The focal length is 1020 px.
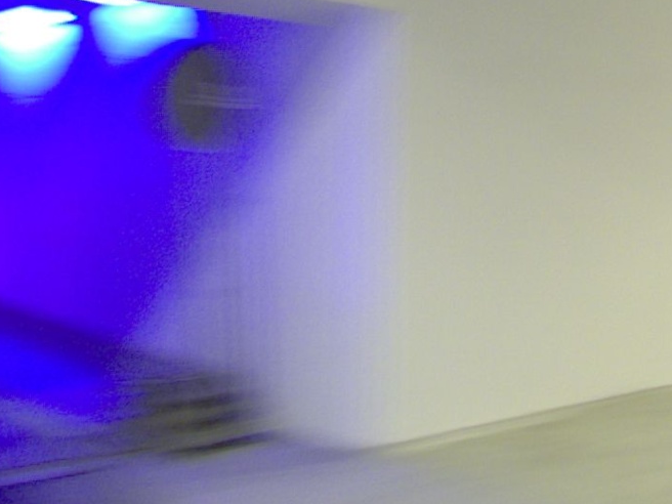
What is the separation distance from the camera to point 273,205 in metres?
6.22

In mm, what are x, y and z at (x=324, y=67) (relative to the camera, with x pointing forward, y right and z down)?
(5739, -58, -996)

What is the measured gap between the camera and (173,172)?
7.23 meters

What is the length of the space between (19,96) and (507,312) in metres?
5.62

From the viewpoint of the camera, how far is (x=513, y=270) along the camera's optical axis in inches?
231

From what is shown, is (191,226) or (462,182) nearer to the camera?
(462,182)

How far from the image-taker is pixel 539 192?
5.94m

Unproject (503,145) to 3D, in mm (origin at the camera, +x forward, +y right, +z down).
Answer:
(5794, 967, -589)

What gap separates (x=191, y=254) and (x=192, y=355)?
645 mm

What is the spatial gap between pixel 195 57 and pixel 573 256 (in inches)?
97.8

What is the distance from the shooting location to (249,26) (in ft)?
20.9

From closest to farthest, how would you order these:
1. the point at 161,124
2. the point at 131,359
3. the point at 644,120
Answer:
the point at 161,124 → the point at 644,120 → the point at 131,359

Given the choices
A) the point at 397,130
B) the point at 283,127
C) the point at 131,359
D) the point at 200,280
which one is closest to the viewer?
the point at 397,130

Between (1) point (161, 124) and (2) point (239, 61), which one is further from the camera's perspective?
(2) point (239, 61)

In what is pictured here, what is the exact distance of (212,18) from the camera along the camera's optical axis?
675cm

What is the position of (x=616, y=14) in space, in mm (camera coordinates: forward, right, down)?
(6235, 1777, -1453)

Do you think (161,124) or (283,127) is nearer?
(161,124)

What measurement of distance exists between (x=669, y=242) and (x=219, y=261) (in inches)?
117

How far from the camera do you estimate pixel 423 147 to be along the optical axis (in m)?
5.46

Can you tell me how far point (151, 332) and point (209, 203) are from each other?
1223 millimetres

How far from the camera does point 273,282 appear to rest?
245 inches

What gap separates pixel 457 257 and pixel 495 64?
3.58 ft

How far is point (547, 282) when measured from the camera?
6.03 m
